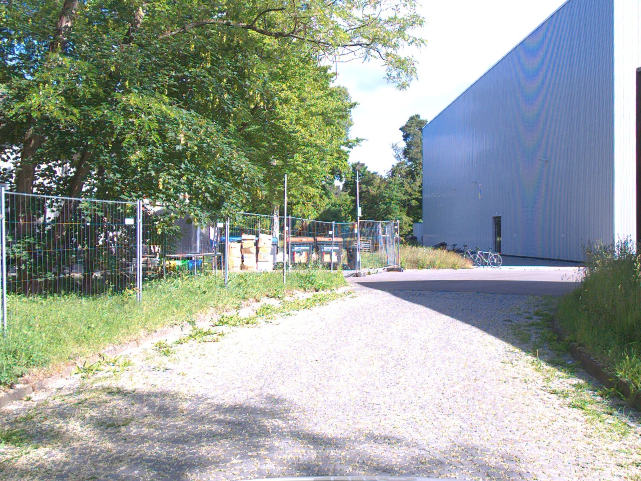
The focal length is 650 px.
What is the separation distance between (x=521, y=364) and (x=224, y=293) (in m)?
6.79

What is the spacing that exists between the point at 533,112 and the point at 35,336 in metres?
40.2

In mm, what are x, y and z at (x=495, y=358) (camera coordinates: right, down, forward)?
(2211, 1424, 8157)

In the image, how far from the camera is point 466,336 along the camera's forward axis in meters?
9.79

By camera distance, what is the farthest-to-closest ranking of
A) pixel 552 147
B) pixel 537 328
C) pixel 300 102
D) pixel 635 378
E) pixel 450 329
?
pixel 552 147
pixel 300 102
pixel 537 328
pixel 450 329
pixel 635 378

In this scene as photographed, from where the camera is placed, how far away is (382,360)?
307 inches

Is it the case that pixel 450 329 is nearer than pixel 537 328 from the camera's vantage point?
Yes

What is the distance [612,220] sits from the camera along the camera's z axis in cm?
3200

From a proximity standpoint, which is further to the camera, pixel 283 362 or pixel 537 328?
pixel 537 328

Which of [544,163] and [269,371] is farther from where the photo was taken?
[544,163]

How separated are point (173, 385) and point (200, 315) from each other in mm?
4995

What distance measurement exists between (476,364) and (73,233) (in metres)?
9.04

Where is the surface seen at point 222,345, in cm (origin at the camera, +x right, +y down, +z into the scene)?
(-137, 140, 906)

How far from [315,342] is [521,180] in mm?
38700

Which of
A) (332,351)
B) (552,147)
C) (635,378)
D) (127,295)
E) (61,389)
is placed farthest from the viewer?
(552,147)

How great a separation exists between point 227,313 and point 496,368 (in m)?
5.90

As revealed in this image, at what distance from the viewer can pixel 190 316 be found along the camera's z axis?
442 inches

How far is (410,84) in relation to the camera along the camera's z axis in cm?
1463

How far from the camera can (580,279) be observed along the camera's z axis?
11164 millimetres

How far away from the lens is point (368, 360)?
7833 mm

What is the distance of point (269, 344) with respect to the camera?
9.00 meters

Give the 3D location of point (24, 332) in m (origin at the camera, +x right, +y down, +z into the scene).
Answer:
(-3.47, 1.02, 7.65)

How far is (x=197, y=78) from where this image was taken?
12972mm
